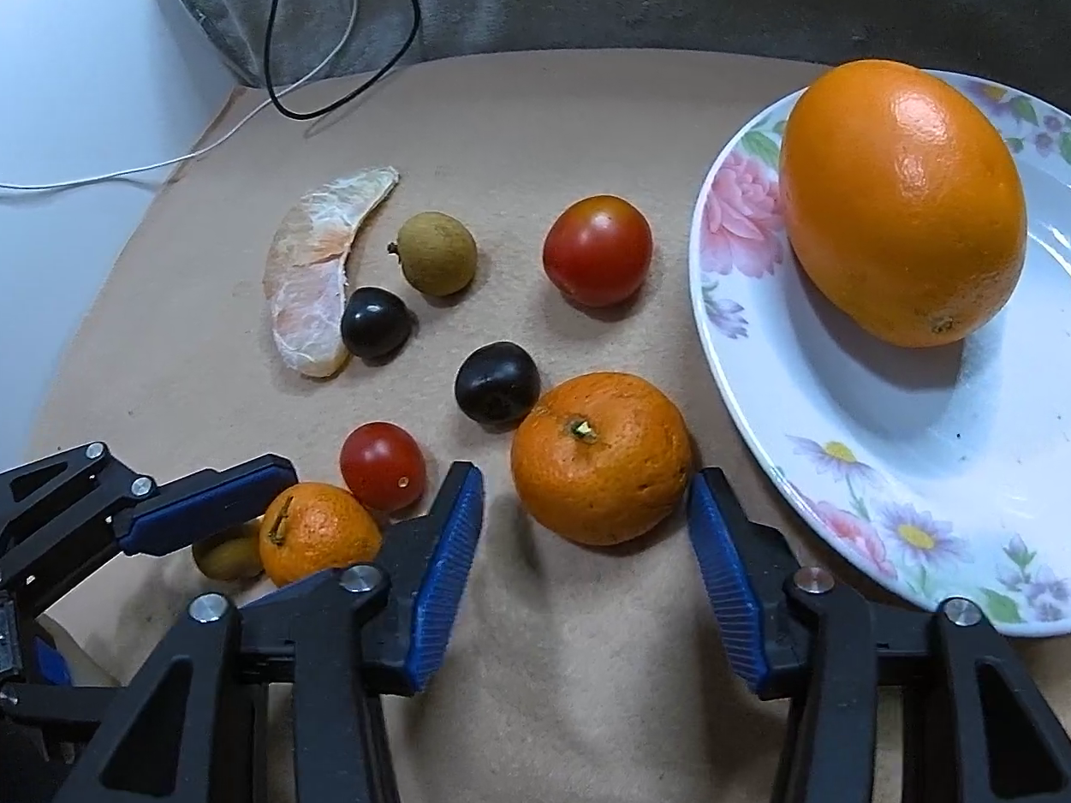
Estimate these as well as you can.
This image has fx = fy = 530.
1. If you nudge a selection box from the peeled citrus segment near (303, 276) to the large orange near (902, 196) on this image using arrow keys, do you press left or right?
right
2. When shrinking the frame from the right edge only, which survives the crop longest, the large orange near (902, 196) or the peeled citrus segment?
the peeled citrus segment
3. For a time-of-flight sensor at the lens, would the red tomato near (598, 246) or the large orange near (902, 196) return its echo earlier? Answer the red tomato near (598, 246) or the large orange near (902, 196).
the large orange
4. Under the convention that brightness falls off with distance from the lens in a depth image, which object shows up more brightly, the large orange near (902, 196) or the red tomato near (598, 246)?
the large orange
